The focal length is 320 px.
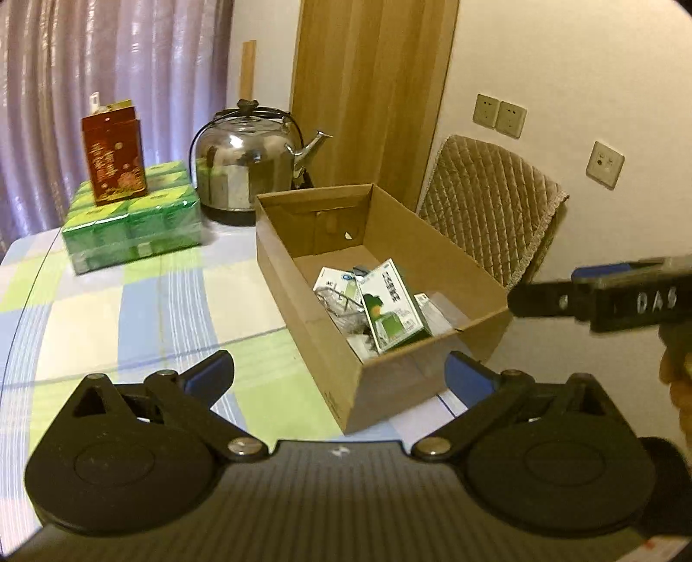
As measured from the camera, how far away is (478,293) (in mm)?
381

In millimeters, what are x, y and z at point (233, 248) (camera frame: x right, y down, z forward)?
(-199, -50, 574)

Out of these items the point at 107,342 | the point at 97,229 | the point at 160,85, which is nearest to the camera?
the point at 107,342

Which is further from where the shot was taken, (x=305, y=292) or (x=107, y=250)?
(x=107, y=250)

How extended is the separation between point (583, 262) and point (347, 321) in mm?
669

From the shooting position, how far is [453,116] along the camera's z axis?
0.887m

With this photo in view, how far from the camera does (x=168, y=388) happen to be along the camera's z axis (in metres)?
0.081

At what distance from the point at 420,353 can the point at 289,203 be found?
32.8 cm

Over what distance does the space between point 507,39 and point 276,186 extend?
763mm

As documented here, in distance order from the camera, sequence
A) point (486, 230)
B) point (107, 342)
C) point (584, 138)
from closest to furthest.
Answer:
point (107, 342) < point (584, 138) < point (486, 230)

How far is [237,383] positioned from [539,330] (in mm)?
828

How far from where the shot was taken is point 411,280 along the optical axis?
513 mm

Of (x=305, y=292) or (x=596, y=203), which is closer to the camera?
(x=305, y=292)

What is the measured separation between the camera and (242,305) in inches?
18.25

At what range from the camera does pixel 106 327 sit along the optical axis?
377 mm

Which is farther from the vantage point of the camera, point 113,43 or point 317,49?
point 113,43

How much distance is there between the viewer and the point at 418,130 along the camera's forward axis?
935 millimetres

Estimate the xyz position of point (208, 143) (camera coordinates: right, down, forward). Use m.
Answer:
(-0.266, -0.263, 0.569)

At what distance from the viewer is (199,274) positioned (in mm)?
503

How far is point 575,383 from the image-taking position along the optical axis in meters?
0.076

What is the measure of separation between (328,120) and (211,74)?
0.861 metres

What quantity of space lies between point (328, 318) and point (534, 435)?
230mm

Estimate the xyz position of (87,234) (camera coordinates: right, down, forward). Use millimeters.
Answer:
(-430, -69, 420)
